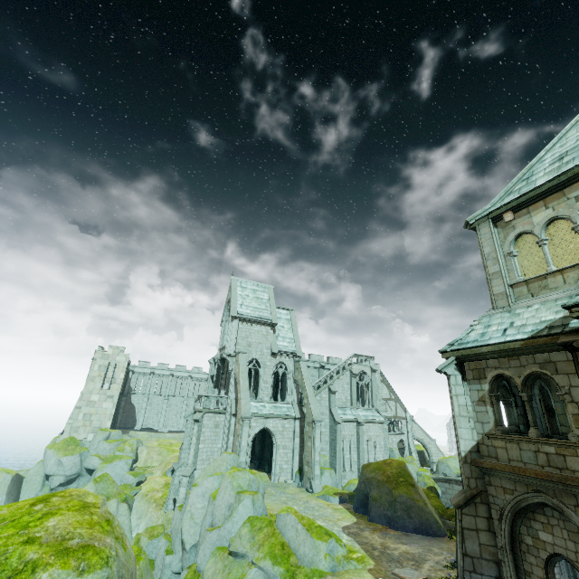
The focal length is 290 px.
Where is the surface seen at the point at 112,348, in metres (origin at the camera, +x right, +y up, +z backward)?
(-28.12, -9.42, -46.03)

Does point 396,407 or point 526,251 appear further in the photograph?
point 396,407

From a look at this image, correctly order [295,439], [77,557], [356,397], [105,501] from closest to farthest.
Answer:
[77,557]
[105,501]
[295,439]
[356,397]

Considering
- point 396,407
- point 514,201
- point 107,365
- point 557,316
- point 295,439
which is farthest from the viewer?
point 107,365

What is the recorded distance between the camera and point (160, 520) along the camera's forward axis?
84.2 ft

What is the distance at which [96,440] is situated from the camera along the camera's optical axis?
39.2m

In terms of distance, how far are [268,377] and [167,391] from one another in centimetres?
3682

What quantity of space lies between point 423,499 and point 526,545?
12.7 metres

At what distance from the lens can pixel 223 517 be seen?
17.5 meters

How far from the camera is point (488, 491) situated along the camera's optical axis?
355 inches

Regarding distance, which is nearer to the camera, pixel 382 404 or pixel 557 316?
pixel 557 316

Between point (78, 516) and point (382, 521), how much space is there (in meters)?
21.7

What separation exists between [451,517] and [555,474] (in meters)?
17.9

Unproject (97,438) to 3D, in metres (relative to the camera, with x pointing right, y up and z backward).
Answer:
(-26.17, -20.26, -39.41)

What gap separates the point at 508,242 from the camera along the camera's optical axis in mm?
11102

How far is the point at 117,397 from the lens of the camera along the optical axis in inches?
1737

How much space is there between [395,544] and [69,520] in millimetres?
19290

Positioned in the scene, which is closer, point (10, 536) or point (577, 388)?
point (10, 536)

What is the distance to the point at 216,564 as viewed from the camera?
600 inches

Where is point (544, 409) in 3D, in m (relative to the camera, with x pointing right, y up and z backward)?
(10.77, -5.07, -12.24)

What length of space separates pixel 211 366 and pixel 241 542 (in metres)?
25.6

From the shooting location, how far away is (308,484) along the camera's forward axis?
25.6 meters

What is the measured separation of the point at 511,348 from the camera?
9.00 m
